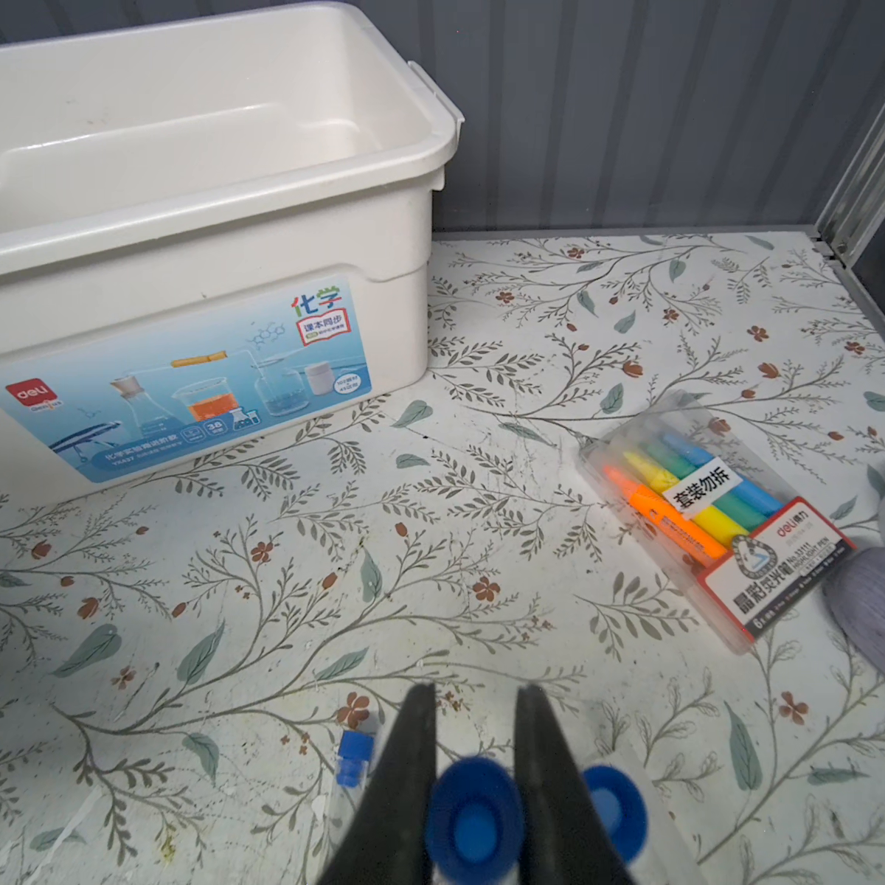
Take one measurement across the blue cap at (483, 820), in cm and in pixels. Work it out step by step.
Real size ≈ 1.3 cm
Edges: (427, 820), (523, 820)
Size in pixels = 523 − 427 = 96 px
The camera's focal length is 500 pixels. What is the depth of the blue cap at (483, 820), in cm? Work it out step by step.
Distance from the camera = focal length × real size ÷ size in pixels = 500 × 1.3 ÷ 96 = 6.8 cm
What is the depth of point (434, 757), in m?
0.07
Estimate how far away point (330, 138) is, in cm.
40.3
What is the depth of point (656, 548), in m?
0.30
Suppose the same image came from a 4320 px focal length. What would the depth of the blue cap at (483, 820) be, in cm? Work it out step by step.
Distance from the camera = focal length × real size ÷ size in pixels = 4320 × 1.3 ÷ 96 = 58.5 cm
